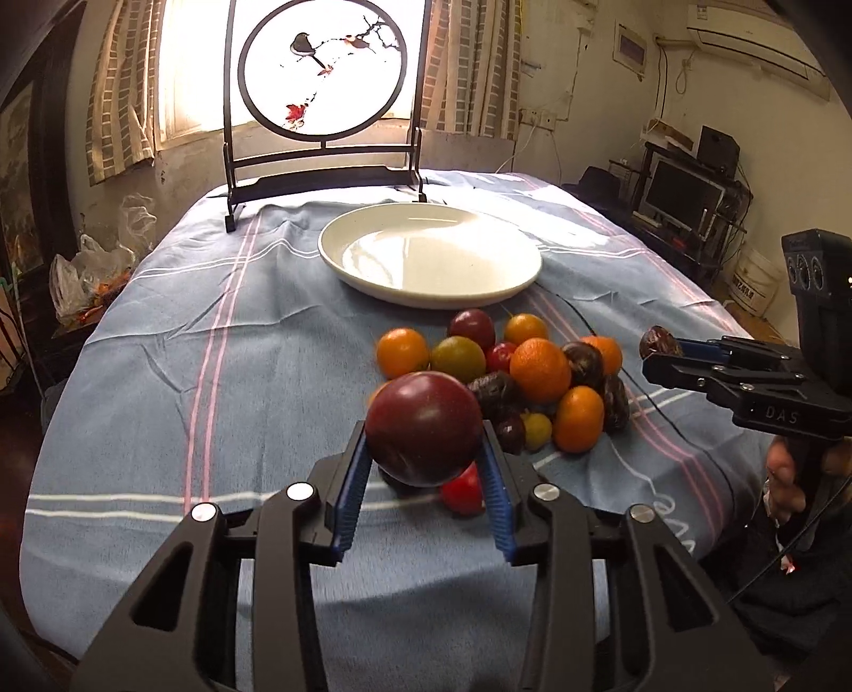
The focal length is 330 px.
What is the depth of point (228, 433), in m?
0.188
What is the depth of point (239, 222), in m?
0.474
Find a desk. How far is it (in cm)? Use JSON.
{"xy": [160, 373], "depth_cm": 21.3}
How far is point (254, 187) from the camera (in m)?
0.479
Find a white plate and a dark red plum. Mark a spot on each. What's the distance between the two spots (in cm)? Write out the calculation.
White plate: at (428, 254), depth ≈ 39.0 cm
Dark red plum: at (424, 428), depth ≈ 10.2 cm
Gap across the image ≈ 14.2 cm
Depth gap = 39.0 - 10.2 = 28.8 cm
Distance = √(gap across the image² + depth gap²) = √(14.2² + 28.8²) = 32.1 cm
